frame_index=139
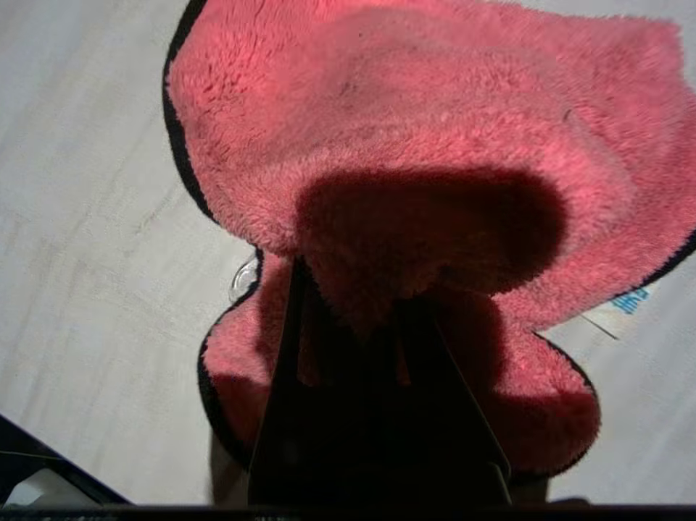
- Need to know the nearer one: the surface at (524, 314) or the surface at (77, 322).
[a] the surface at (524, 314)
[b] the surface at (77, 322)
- [a] the surface at (524, 314)
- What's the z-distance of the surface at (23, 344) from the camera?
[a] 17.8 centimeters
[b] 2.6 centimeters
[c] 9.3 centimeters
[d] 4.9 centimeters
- [a] 17.8 centimeters
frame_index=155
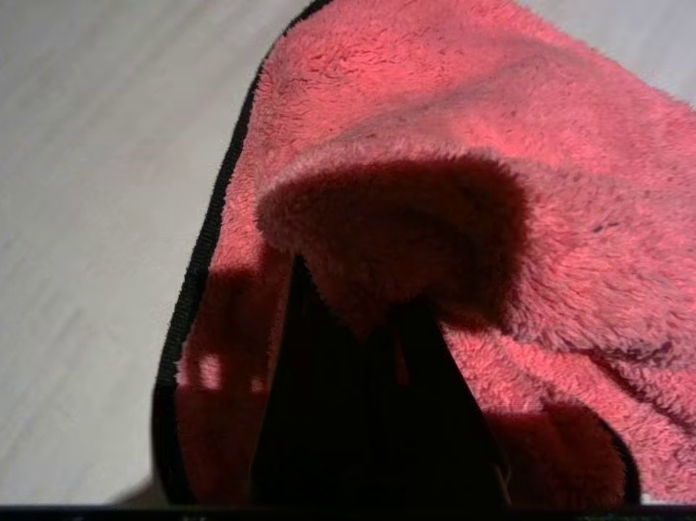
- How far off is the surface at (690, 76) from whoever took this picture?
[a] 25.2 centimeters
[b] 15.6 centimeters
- [b] 15.6 centimeters
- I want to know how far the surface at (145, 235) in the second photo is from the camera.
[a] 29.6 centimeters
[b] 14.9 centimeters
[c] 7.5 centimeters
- [b] 14.9 centimeters
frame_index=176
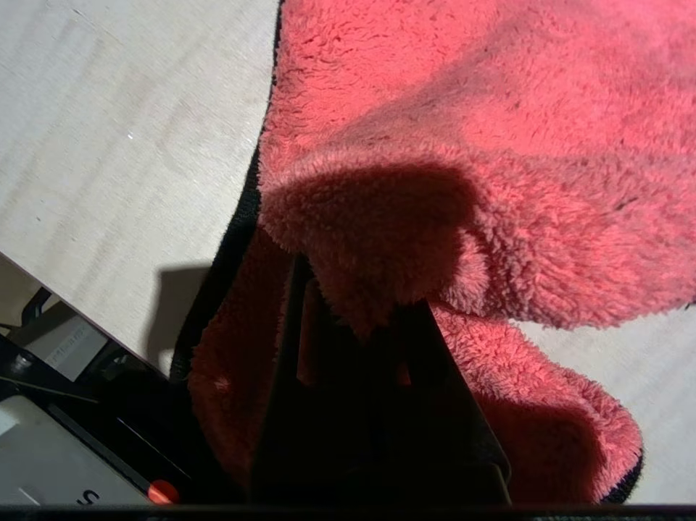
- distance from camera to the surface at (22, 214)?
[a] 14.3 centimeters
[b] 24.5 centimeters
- [a] 14.3 centimeters
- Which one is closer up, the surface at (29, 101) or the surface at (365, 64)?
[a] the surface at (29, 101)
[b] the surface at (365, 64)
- [b] the surface at (365, 64)
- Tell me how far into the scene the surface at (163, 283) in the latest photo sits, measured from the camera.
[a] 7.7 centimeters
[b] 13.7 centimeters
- [b] 13.7 centimeters
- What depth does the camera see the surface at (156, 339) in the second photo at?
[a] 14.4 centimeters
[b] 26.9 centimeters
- [a] 14.4 centimeters
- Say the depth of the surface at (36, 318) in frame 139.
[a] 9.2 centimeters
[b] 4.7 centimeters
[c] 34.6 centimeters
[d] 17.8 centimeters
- [d] 17.8 centimeters
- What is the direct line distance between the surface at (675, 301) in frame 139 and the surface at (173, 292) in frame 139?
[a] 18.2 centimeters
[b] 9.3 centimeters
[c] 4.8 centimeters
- [a] 18.2 centimeters
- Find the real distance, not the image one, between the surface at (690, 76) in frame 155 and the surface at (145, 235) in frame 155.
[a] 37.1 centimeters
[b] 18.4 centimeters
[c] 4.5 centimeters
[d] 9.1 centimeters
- [b] 18.4 centimeters
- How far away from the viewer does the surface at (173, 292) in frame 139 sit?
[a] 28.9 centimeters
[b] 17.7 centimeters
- [b] 17.7 centimeters
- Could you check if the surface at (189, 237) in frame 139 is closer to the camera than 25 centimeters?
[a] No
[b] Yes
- [b] Yes
